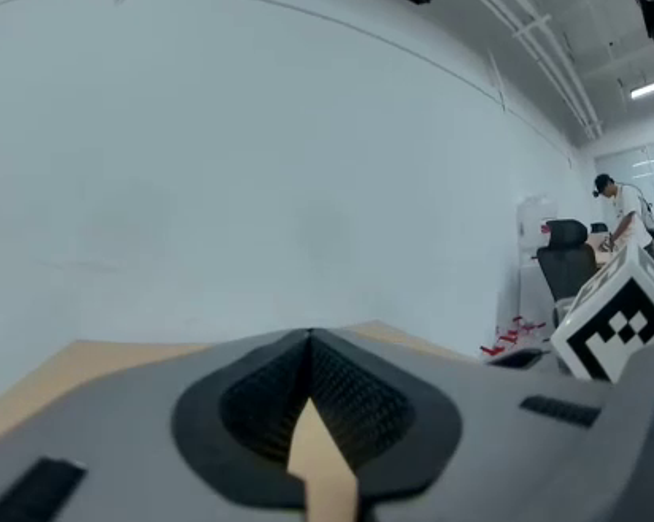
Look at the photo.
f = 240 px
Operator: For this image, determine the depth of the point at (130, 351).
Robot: 18.6 inches.
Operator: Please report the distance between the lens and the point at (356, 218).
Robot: 31.9 inches.
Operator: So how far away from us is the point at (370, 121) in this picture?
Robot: 32.3 inches.
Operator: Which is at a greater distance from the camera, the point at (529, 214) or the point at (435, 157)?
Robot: The point at (529, 214).
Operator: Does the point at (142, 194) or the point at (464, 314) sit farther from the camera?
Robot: The point at (464, 314).
